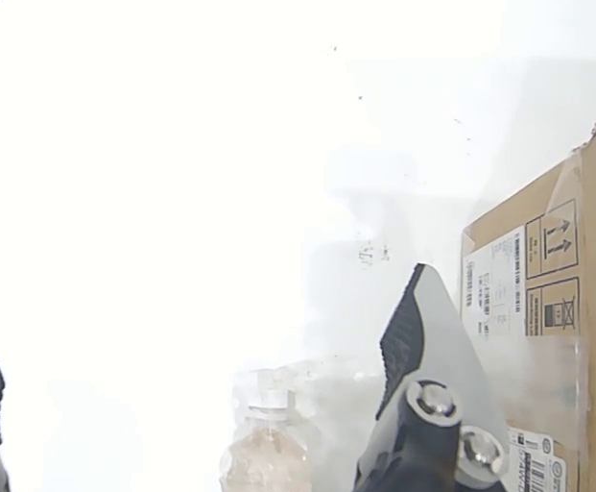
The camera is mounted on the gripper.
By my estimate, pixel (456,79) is 0.451 meters from the camera.
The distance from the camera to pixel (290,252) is 0.397 meters.
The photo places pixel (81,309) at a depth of 0.372 meters.
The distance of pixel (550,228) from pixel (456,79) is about 0.243 meters.
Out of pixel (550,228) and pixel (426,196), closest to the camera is pixel (550,228).
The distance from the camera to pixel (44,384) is 0.356 meters.
